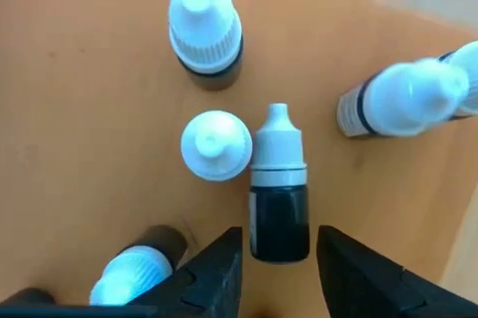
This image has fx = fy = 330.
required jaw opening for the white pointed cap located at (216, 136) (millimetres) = 17
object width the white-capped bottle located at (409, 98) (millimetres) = 18
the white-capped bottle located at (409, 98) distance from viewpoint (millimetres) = 73
